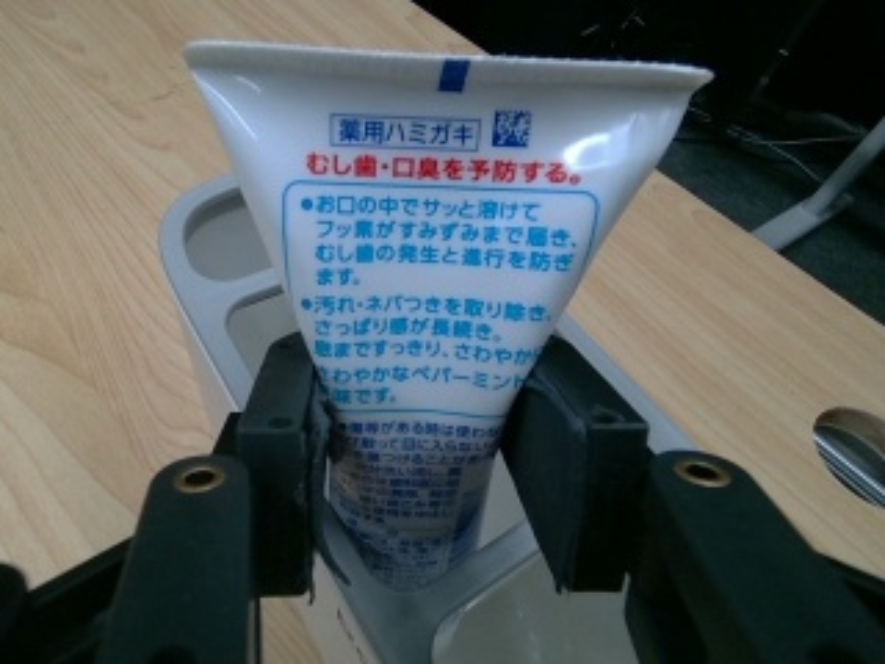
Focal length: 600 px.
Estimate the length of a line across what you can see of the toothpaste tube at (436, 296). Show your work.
Real span ≈ 7.4 cm
Edges: (421, 583), (449, 58)
Span in pixels = √((449 - 421)² + (583 - 58)²) = 526 px
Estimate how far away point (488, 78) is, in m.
0.069
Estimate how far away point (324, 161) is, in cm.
7.3
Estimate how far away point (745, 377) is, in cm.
28.4
